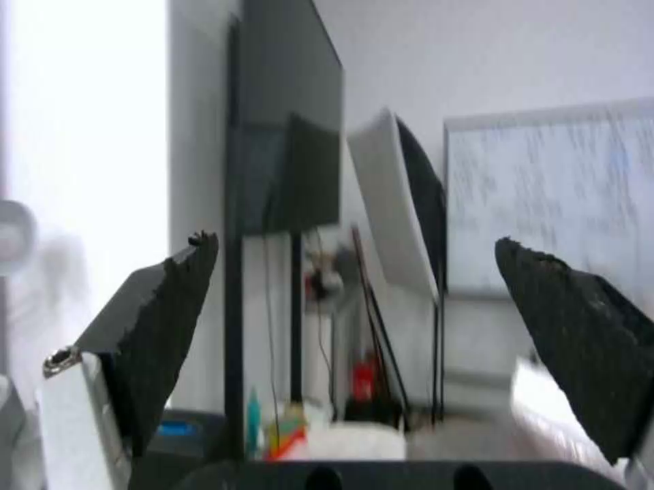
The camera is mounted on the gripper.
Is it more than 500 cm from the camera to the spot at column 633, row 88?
no
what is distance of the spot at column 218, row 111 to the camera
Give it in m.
Roughly 0.957 m.
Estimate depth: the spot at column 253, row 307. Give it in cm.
Around 116.0 cm.
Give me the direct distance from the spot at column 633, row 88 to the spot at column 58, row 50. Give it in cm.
Approximately 309.9 cm.
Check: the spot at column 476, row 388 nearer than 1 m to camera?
no
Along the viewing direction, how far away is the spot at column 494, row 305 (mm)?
About 2648 mm from the camera.
